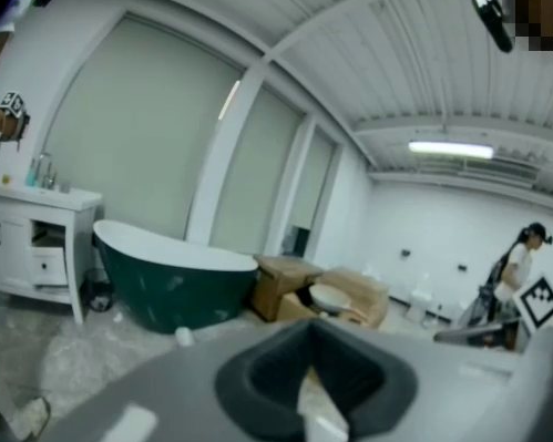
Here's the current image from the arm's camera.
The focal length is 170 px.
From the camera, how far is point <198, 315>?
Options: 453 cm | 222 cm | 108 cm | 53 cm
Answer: 108 cm
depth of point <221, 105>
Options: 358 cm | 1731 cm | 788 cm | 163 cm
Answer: 163 cm
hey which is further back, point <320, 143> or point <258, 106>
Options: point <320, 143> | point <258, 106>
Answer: point <320, 143>
